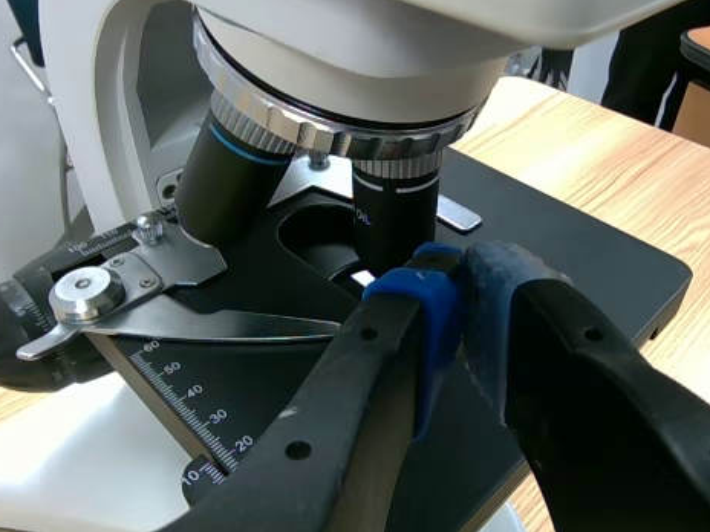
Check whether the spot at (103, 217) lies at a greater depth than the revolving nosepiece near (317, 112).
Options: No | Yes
Yes
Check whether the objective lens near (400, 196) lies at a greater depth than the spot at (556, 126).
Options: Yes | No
No
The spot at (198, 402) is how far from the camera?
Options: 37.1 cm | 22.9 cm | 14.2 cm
14.2 cm
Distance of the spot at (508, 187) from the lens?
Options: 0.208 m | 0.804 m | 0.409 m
0.208 m
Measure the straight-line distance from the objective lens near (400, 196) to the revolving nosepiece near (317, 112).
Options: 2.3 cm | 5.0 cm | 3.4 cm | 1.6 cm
3.4 cm
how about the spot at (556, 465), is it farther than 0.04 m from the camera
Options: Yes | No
Yes
